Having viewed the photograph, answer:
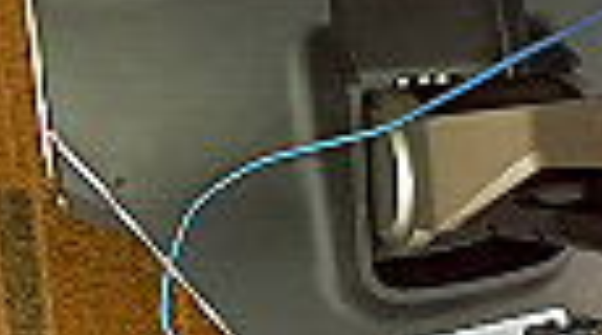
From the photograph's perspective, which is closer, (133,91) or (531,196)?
(531,196)

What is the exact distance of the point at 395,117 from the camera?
1.068ft

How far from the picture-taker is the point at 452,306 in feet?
1.379

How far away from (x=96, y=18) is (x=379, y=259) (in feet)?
0.989

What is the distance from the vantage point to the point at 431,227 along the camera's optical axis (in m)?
0.305

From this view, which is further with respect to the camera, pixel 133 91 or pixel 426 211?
pixel 133 91

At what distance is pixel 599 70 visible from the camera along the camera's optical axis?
465 mm

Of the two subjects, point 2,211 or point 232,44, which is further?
point 2,211

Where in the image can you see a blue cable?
(264, 164)

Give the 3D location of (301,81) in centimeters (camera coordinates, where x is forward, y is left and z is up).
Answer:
(38.2, 0.0, 6.9)

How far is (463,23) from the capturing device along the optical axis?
1.477 ft

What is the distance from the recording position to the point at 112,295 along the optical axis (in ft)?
2.167

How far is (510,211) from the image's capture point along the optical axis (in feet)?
0.859

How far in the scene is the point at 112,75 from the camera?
1.177ft

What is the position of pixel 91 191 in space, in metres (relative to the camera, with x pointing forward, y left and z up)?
(0.369, 0.162, -0.018)

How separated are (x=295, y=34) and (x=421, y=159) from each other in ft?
0.500

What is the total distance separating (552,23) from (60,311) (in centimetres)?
68.6
